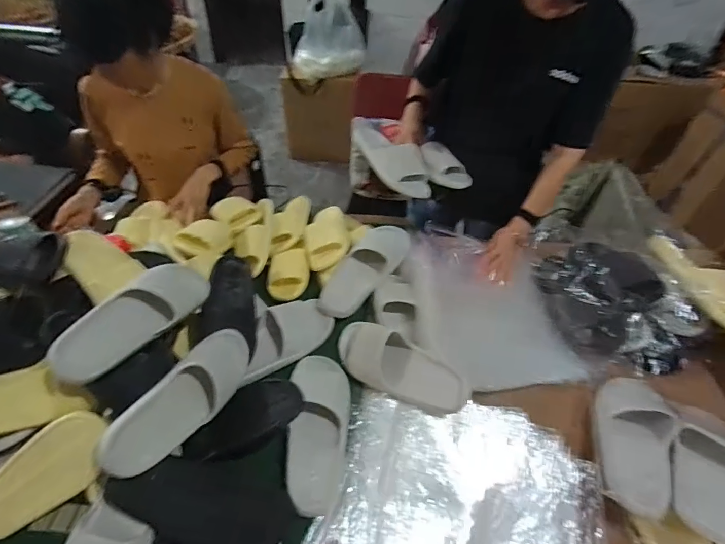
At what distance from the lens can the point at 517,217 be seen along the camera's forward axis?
0.910m

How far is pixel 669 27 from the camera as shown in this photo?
5.900ft

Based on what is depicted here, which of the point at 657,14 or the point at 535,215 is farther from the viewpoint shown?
the point at 657,14

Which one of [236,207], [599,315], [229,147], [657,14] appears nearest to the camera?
[599,315]

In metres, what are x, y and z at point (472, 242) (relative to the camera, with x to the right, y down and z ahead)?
(0.257, -0.068, 0.905)

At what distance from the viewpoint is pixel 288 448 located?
2.131 ft

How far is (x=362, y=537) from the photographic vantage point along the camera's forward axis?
57.1 centimetres

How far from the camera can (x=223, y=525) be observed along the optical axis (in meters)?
0.582

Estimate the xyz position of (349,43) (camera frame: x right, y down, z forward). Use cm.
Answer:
(-6.9, -117.8, 199.5)

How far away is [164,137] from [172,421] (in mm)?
773

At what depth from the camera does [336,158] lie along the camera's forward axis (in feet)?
7.444

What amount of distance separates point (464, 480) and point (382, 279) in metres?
0.415

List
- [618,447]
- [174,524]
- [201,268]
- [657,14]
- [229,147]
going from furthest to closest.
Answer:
[657,14] > [229,147] > [201,268] > [618,447] > [174,524]

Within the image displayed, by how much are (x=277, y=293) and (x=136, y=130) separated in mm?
596

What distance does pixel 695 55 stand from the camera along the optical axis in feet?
5.775

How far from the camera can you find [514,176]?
3.402ft

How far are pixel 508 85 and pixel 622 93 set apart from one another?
1.319 meters

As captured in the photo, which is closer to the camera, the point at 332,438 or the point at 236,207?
the point at 332,438

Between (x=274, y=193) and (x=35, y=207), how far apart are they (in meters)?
1.345

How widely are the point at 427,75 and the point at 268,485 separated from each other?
102.7 cm

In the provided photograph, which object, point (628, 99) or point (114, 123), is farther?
point (628, 99)

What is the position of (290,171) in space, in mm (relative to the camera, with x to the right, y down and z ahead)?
(-429, -598, 2297)

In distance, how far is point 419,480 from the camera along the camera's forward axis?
62.3cm
